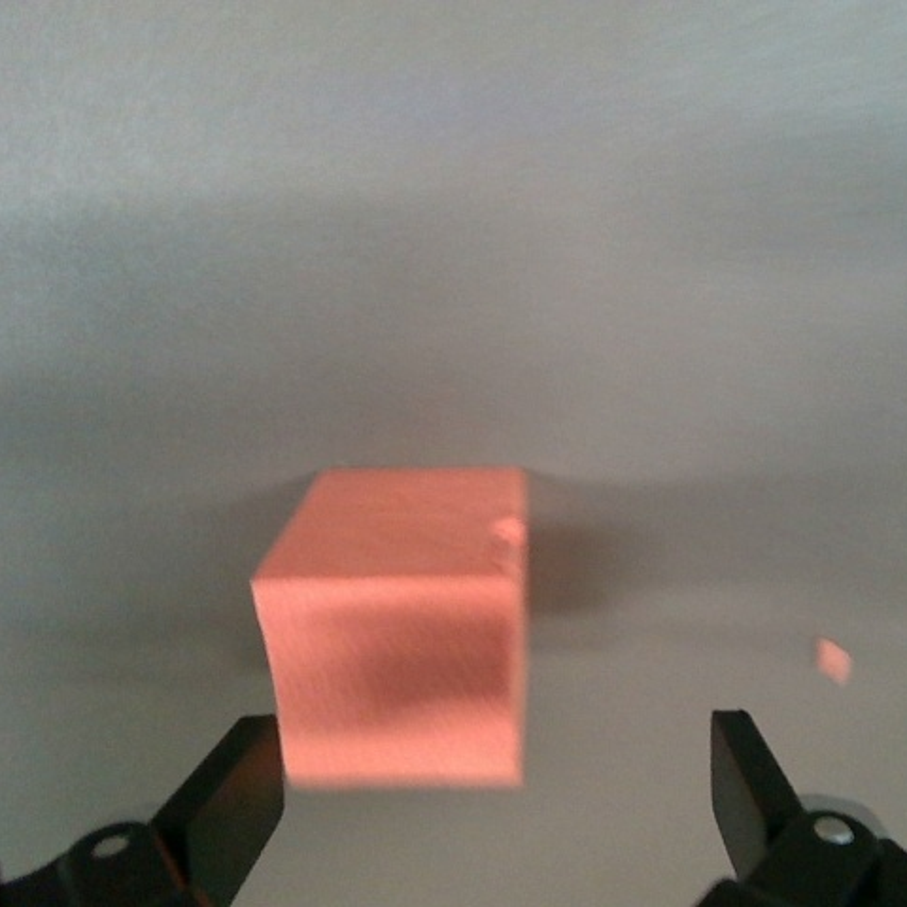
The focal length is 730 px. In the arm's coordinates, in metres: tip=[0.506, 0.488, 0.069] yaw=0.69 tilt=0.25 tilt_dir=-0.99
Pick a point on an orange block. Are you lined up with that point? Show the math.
Orange block: at (399, 633)
Where the gripper would land: (498, 711)
Gap right in the image ≈ -0.021 m
Gap up in the image ≈ 0.020 m
Image right, in the arm's axes = (cos(yaw), sin(yaw)) = (cos(0.69), sin(0.69)) = (0.771, 0.637)
Image up, in the arm's axes = (-sin(yaw), cos(yaw)) = (-0.637, 0.771)
Move = gap right × image right + gap up × image up = -0.021 × (0.771, 0.637) + 0.020 × (-0.637, 0.771) = (-0.029, 0.002) m
Target = tip + move = (0.506, 0.488) + (-0.029, 0.002) = (0.477, 0.490) m
Distance to move = √((-0.029)² + 0.002²) = 0.029 m
Lined up (within 0.02 m)? 0.029 ≥ 0.02, so no
